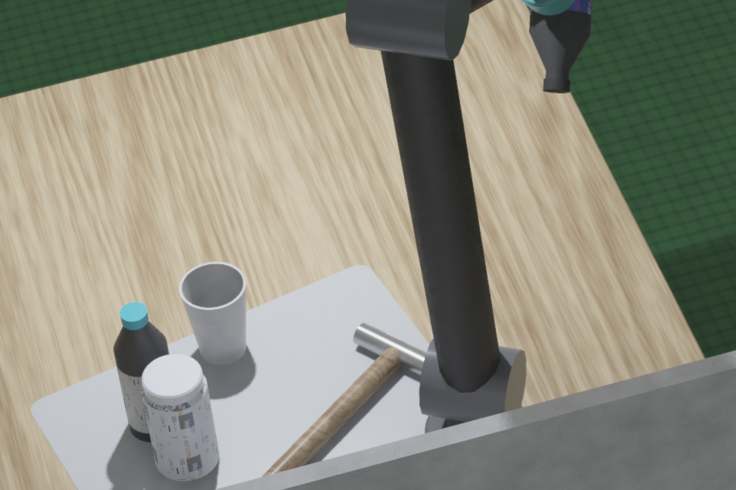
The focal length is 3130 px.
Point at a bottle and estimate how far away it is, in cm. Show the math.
Location: (560, 42)
Opposite edges: (560, 13), (560, 93)
Apparent size = 93 - 13 = 80 px
Actual size ≈ 8.9 cm
Depth = focal length × actual size / apparent size = 3130 × 8.9 / 80 = 348.2 cm
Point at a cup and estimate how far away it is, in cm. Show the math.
Location: (216, 310)
Opposite edges: (212, 262), (212, 363)
Apparent size = 363 - 262 = 101 px
Actual size ≈ 11.7 cm
Depth = focal length × actual size / apparent size = 3130 × 11.7 / 101 = 362.6 cm
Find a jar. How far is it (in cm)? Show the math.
Location: (179, 417)
Opposite edges: (148, 423), (211, 411)
Apparent size = √((211 - 148)² + (423 - 411)²) = 64 px
Actual size ≈ 7.0 cm
Depth = focal length × actual size / apparent size = 3130 × 7.0 / 64 = 342.3 cm
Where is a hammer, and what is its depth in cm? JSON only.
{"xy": [354, 394], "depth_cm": 348.4}
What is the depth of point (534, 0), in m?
3.388
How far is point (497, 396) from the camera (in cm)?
332.2
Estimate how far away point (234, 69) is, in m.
3.935
